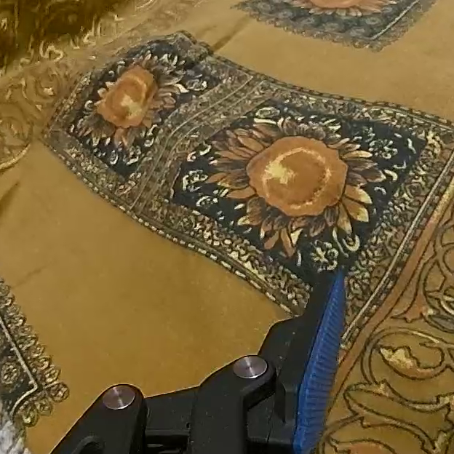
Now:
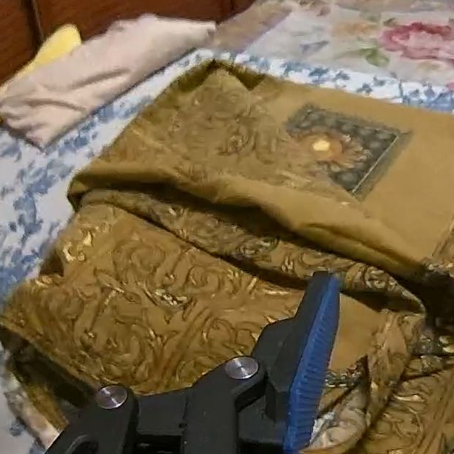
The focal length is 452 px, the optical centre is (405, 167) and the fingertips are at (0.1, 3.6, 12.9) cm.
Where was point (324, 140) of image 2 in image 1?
out of view
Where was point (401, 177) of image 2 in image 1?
[443, 19]
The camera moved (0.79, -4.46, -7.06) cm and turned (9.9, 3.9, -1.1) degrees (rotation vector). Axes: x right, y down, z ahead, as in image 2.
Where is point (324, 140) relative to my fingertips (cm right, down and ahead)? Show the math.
In image 1: out of view, so can't triangulate
Depth by eye ≈ 34.2 cm
Right of the camera = (x − centre x) × depth / focal length = (324 − 405) × 34.2 / 452 = -6.1 cm
Down from the camera = (y − centre y) × depth / focal length = (140 − 167) × 34.2 / 452 = -2.0 cm
Offset = (right, down, depth) − fingertips = (-6.1, -2.0, 34.2) − (0.1, 3.6, 12.9) = (-6.2, -5.6, 21.3) cm
Would the fingertips close on that exact spot? no
